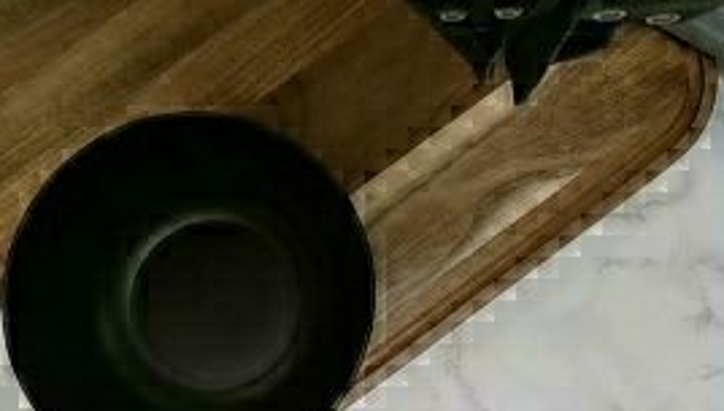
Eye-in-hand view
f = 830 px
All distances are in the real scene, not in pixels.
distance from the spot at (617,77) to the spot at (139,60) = 10.3in
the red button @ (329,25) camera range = not in view
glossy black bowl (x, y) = (190,298)
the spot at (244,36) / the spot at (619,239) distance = 9.2in
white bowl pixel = no white bowl in view
